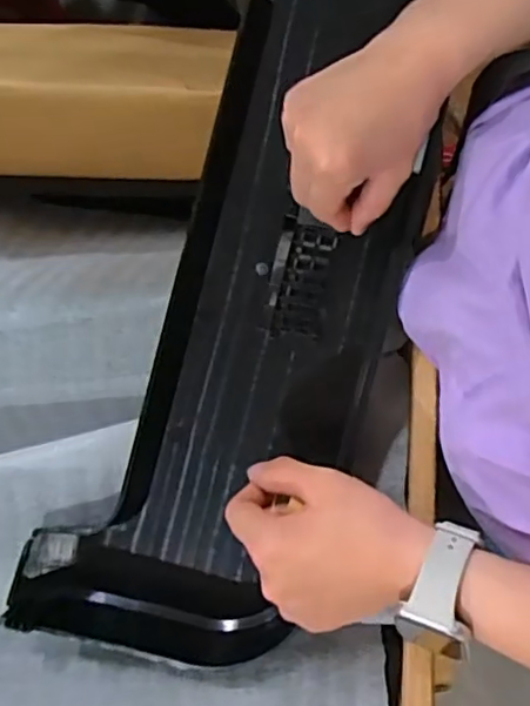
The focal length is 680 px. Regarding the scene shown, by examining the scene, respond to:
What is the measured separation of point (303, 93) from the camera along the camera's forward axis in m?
0.370

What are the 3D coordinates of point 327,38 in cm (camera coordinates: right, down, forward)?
(4.2, -20.7, 42.3)

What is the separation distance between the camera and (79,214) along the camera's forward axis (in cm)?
61.6

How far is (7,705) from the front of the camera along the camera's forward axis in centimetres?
47.9

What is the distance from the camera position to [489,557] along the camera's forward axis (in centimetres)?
34.6

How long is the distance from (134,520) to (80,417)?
0.084 metres

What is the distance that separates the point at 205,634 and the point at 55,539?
0.372 feet

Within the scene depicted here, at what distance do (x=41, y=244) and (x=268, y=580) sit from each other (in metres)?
0.350

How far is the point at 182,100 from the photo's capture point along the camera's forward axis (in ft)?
1.486

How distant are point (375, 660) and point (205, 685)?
107mm

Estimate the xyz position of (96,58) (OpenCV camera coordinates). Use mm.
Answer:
(-123, -226, 521)

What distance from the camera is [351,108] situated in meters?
0.339

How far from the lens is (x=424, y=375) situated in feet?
1.345

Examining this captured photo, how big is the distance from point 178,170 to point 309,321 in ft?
0.695

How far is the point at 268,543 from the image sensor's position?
1.199 ft

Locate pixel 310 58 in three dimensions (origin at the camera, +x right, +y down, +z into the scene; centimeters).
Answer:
(3.1, -19.4, 42.7)

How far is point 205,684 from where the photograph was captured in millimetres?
460

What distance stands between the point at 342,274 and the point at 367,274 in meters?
0.016
